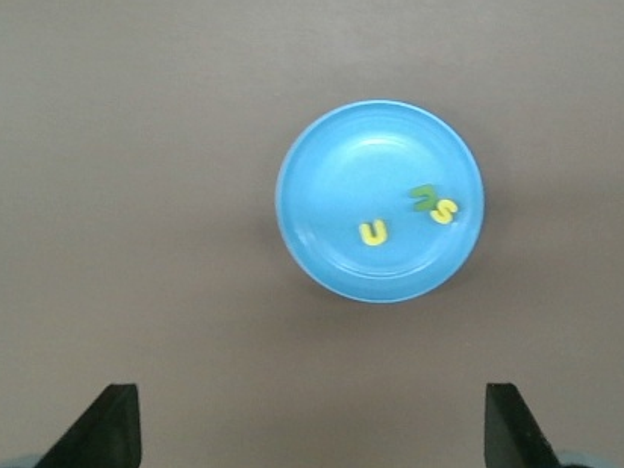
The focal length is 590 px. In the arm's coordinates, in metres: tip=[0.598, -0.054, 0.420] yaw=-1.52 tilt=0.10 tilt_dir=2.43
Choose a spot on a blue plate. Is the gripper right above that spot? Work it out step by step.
Blue plate: at (344, 167)
Where the gripper would land: (370, 170)
Offset right in the picture ≈ -0.025 m
Offset up in the picture ≈ 0.003 m
Picture right, in the arm's axes = (cos(yaw), sin(yaw)) = (cos(-1.52), sin(-1.52)) = (0.051, -0.999)
Picture up, in the arm's axes = (-sin(yaw), cos(yaw)) = (0.999, 0.051)
Move = offset right · picture right + offset up · picture up = -0.025 · (0.051, -0.999) + 0.003 · (0.999, 0.051) = (0.002, 0.025) m
Target = tip + move = (0.598, -0.054) + (0.002, 0.025) = (0.600, -0.029) m
Length of the move = √(0.002² + 0.025²) = 0.025 m
Lined up (within 0.02 m)? 0.025 ≥ 0.02, so no
